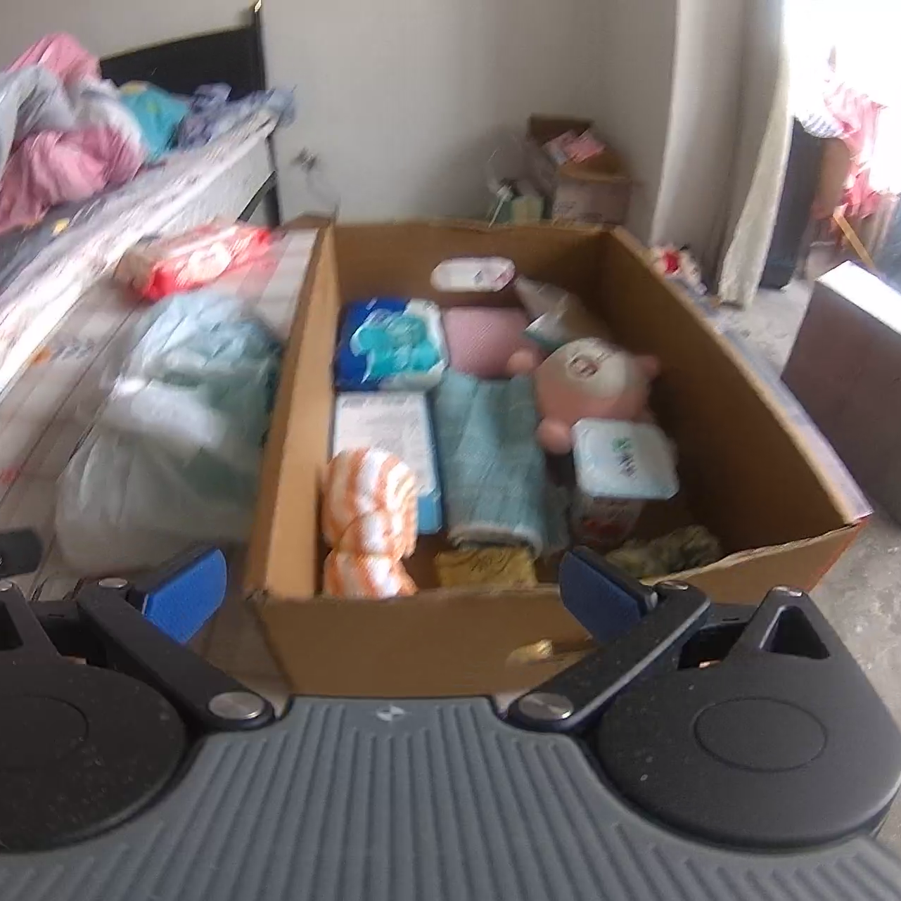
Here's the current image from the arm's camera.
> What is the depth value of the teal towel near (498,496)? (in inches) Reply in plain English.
Estimated at 12.4 inches.
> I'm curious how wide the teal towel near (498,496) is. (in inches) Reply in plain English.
Best guess: 2.8 inches.
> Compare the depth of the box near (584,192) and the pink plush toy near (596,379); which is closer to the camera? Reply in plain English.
The pink plush toy is closer to the camera.
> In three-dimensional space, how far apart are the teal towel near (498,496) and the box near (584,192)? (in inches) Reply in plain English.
Approximately 66.8 inches.
